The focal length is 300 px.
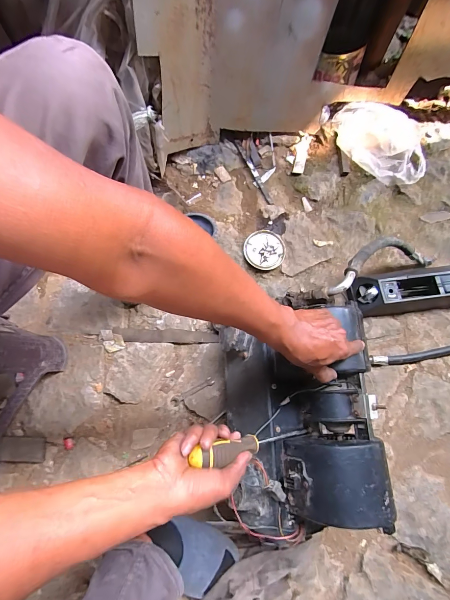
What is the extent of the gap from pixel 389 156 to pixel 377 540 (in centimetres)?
91.2

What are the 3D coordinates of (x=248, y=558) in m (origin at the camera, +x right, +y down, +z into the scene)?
(0.045, 0.499, 0.588)

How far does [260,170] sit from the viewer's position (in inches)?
33.63

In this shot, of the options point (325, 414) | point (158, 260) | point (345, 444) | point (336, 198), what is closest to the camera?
point (158, 260)

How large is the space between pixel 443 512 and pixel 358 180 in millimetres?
811

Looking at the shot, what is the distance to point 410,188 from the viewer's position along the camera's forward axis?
831 millimetres

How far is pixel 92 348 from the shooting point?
27.55 inches

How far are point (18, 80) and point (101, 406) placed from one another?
0.607m

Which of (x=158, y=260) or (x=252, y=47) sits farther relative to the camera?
(x=252, y=47)

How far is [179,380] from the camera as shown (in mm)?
702

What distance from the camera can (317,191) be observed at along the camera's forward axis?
82.9 cm

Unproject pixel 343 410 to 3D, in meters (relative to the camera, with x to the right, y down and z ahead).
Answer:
(0.185, 0.173, 0.475)

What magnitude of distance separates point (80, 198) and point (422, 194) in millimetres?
926

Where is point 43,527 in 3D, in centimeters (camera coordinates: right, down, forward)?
(-15.8, 19.8, 26.5)

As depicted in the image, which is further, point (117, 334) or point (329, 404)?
point (117, 334)

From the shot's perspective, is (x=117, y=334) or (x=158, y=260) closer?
(x=158, y=260)

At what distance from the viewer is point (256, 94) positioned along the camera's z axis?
0.769 meters

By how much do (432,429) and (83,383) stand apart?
0.786m

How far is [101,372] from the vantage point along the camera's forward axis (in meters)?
0.689

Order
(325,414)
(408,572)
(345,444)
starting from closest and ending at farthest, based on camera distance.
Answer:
(345,444) → (325,414) → (408,572)

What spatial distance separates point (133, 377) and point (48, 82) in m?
0.566

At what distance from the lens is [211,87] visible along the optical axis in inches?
29.03

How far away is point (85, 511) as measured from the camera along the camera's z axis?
28.7 centimetres
